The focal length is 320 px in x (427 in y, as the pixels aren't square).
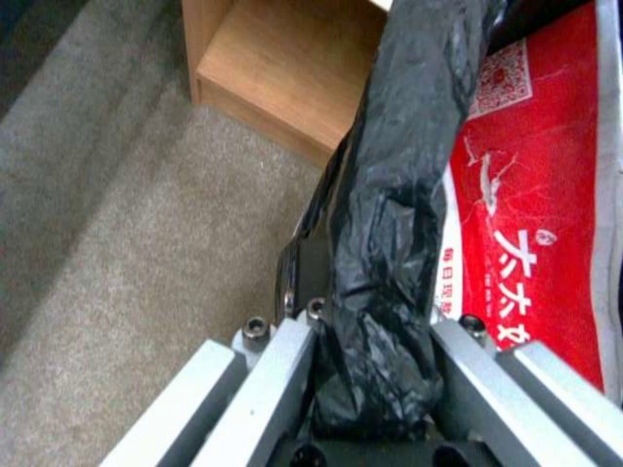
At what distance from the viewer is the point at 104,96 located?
0.52m

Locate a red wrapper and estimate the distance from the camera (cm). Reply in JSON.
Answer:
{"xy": [538, 228], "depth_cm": 15.0}

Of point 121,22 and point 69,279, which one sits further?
point 121,22

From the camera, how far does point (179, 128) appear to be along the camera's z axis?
542 mm

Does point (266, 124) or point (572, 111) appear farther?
point (266, 124)

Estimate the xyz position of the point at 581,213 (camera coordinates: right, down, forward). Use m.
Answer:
(0.118, -0.006, 0.137)

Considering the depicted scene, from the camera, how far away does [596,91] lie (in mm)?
140

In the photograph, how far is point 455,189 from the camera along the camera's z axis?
0.18 metres

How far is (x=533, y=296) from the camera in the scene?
148mm

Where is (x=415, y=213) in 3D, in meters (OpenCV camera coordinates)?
(0.026, -0.004, 0.078)

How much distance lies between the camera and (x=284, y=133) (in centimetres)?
55.7

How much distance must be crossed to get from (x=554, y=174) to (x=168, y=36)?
2.064 ft

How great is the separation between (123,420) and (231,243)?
0.756ft

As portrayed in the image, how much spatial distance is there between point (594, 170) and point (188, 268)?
470 millimetres

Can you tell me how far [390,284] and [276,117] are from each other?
473mm

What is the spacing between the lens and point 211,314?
0.47 m

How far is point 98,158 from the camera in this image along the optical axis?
0.49 m

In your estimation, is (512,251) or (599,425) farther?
(512,251)
